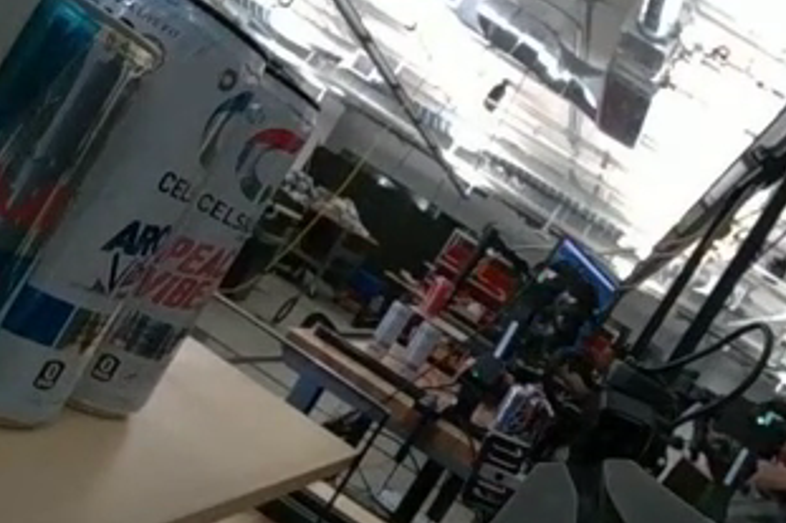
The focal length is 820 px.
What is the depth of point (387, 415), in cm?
179.7
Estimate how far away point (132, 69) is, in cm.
23.2
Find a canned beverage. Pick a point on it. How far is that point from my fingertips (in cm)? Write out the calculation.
Where the fingertips would meet: at (578, 506), depth ≈ 11.0 cm
Canned beverage: at (147, 183), depth ≈ 27.0 cm
Ahead = object depth − fingertip depth = 27.0 − 11.0 = 16.0 cm
Right of the fingertips ≈ -12.8 cm
Down from the fingertips ≈ -7.9 cm
Distance = √(ahead² + right² + down²) = √(16.0² + (-12.8)² + (-7.9)²) = 22.0 cm
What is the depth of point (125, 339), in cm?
32.4
